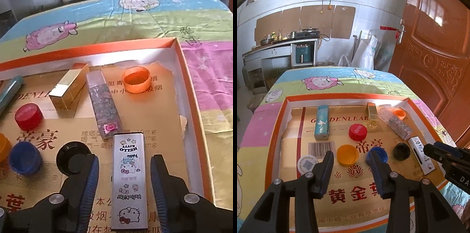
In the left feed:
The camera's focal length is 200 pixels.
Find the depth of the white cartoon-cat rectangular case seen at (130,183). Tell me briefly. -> Estimated at 13.7 cm.
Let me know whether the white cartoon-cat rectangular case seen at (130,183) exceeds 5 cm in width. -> No.
